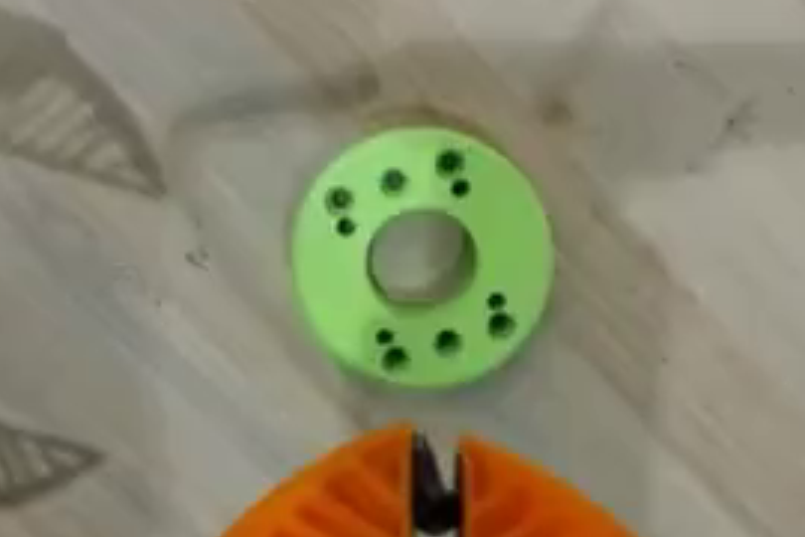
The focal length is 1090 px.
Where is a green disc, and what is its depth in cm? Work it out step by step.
Pixel: (409, 171)
Endpoints: (293, 258), (553, 258)
Span in pixels = 553 − 293 = 260 px
True span ≈ 8.8 cm
Distance = focal length × true span ÷ span in pixels = 1090 × 8.8 ÷ 260 = 36.9 cm
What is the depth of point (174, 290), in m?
0.39
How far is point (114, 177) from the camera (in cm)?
37.5
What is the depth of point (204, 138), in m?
0.37
